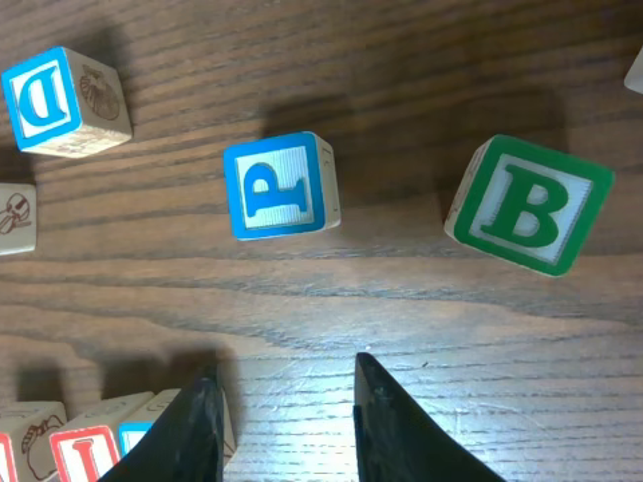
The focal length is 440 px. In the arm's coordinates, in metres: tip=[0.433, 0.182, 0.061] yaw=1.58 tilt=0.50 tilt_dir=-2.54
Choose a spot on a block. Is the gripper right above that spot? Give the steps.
Block: at (531, 194)
Where the gripper would land: (331, 330)
Gap right in the image ≈ 0.057 m
Gap up in the image ≈ 0.046 m
Image right, in the arm's axes = (cos(yaw), sin(yaw)) = (cos(1.58), sin(1.58)) = (-0.009, 1.000)
Image up, in the arm's axes = (-sin(yaw), cos(yaw)) = (-1.000, -0.009)
Move = gap right × image right + gap up × image up = 0.057 × (-0.009, 1.000) + 0.046 × (-1.000, -0.009) = (-0.047, 0.057) m
New position = tip + move = (0.433, 0.182) + (-0.047, 0.057) = (0.386, 0.239) m
Length of the move = √((-0.047)² + 0.057²) = 0.074 m
Lined up (within 0.02 m)? 0.074 ≥ 0.02, so no
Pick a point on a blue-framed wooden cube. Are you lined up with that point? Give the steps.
Blue-framed wooden cube: at (63, 94)
Where the gripper would land: (331, 330)
Gap right in the image ≈ -0.088 m
Gap up in the image ≈ 0.085 m
Image right, in the arm's axes = (cos(yaw), sin(yaw)) = (cos(1.58), sin(1.58)) = (-0.009, 1.000)
Image up, in the arm's axes = (-sin(yaw), cos(yaw)) = (-1.000, -0.009)
Move = gap right × image right + gap up × image up = -0.088 × (-0.009, 1.000) + 0.085 × (-1.000, -0.009) = (-0.084, -0.089) m
New position = tip + move = (0.433, 0.182) + (-0.084, -0.089) = (0.349, 0.093) m
Length of the move = √((-0.084)² + (-0.089)²) = 0.122 m
Lined up (within 0.02 m)? 0.122 ≥ 0.02, so no
